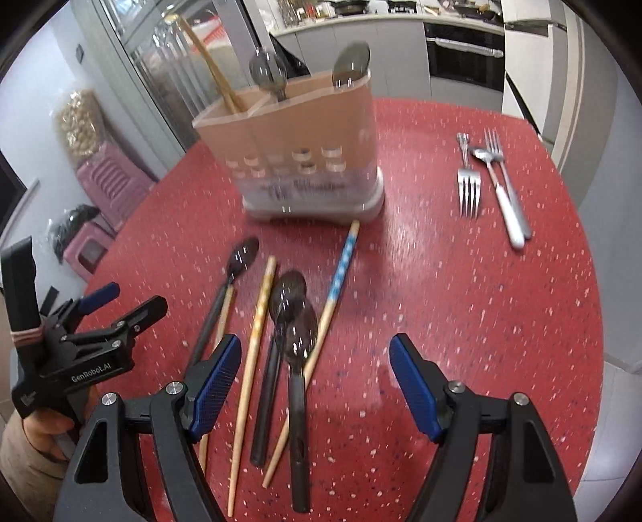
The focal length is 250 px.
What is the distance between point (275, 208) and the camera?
0.243 m

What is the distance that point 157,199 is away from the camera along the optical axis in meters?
0.402

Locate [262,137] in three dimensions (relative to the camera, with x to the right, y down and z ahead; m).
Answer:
(-0.040, -0.104, 0.166)

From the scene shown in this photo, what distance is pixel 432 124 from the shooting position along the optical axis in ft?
0.996

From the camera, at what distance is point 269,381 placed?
16.9 centimetres

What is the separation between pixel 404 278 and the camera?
0.617 feet

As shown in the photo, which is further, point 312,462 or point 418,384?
point 312,462

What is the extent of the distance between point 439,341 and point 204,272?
234 mm

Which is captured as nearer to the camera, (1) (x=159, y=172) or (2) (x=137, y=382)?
(2) (x=137, y=382)

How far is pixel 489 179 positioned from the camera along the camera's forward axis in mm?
219

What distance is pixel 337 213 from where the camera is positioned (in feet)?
0.724

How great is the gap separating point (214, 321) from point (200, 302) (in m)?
0.033

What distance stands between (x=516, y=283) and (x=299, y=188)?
8.21 inches

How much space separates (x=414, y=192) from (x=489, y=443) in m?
0.238

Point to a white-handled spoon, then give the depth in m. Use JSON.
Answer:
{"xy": [503, 197], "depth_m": 0.191}

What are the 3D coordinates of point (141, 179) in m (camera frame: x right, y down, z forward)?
(-0.995, -0.547, 1.092)

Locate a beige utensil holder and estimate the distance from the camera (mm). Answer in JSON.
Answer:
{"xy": [297, 157], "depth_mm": 178}

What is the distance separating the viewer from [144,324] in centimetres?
14.9

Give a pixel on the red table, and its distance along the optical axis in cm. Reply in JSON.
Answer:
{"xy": [481, 301], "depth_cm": 15.9}

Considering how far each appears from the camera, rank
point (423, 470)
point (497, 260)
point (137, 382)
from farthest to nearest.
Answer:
point (137, 382) → point (497, 260) → point (423, 470)

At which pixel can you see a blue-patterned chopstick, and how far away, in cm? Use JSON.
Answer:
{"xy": [339, 276], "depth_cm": 19.7}
